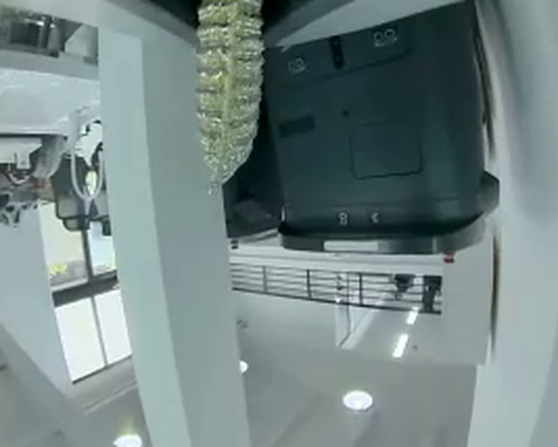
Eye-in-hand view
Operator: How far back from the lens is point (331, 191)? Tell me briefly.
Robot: Maybe 80.0 centimeters.
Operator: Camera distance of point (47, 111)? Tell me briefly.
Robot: Around 103.8 centimeters.
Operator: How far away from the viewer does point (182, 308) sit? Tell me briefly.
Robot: Approximately 75.8 centimeters.
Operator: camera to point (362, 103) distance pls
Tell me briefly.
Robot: Approximately 71.1 centimeters.
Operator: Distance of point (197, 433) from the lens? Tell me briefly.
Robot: Somewhere near 79.3 centimeters.
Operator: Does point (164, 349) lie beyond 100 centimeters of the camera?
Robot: no
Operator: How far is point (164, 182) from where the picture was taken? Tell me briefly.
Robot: Looks like 70.5 centimeters.
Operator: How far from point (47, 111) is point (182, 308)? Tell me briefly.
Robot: Estimated: 100.9 centimeters.
